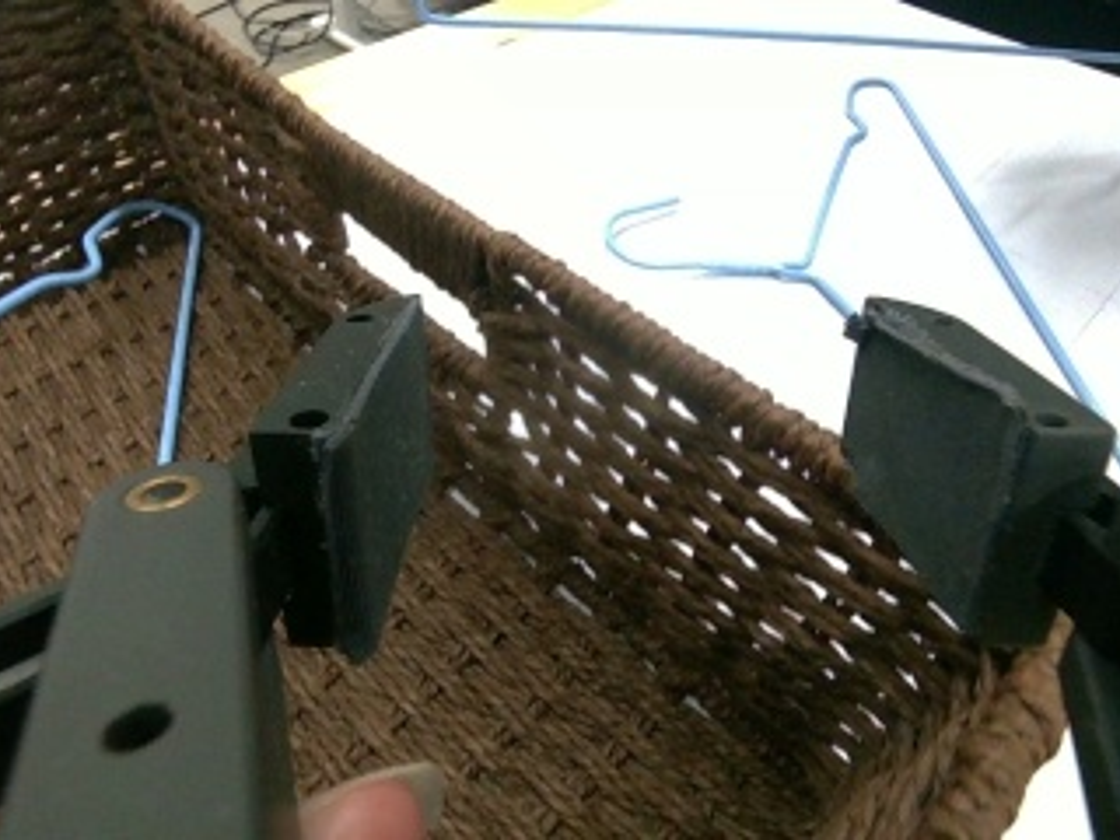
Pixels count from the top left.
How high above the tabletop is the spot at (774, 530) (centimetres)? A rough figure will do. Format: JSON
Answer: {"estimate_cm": 9}
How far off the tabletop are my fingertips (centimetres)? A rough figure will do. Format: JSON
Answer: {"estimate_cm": 15}
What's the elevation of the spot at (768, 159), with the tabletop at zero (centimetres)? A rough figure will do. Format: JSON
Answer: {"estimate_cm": 0}
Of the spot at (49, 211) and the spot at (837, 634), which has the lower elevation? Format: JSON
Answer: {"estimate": "spot at (49, 211)"}
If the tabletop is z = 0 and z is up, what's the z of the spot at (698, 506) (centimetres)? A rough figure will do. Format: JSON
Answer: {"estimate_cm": 8}
